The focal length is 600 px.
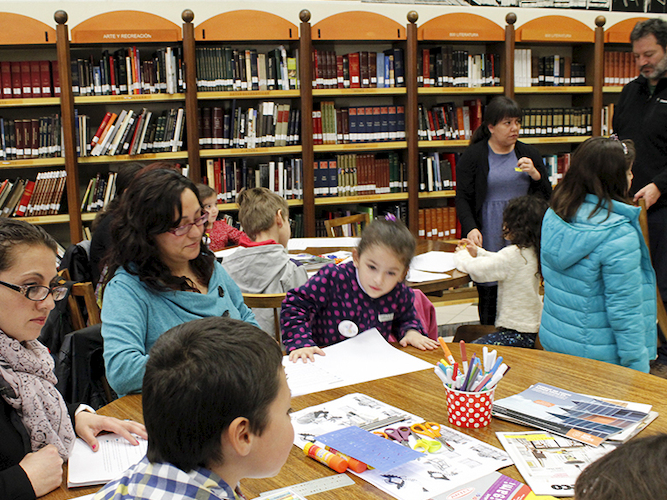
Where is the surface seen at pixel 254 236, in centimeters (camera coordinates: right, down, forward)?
(-38, -6, 284)

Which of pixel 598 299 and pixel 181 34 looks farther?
pixel 181 34

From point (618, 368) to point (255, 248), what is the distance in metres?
1.56

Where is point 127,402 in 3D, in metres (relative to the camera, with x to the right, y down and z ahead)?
(-0.46, 0.34, 1.35)

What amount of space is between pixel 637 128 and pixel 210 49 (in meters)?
2.87

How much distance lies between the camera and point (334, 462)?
102 centimetres

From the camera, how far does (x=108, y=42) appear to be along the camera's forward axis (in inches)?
163

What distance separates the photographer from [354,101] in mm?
4967

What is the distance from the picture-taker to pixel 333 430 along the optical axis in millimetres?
1143

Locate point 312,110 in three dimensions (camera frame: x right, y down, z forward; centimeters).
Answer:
(-16, -107, 461)

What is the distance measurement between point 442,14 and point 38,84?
122 inches

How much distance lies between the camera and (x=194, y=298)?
159 cm

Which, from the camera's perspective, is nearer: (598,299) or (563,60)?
(598,299)

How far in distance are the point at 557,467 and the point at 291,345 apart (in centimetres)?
84

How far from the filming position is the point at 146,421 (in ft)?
2.39

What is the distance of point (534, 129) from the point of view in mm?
5125

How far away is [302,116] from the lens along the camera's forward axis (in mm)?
4533

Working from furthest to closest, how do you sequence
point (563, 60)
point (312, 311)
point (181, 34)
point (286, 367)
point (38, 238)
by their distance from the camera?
point (563, 60) > point (181, 34) > point (312, 311) > point (286, 367) > point (38, 238)

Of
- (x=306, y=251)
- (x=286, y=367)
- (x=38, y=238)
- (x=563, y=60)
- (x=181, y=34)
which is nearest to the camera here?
(x=38, y=238)

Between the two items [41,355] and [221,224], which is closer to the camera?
[41,355]

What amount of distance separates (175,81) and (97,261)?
2.00m

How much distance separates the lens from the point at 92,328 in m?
1.83

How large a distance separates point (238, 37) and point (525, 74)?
240 centimetres
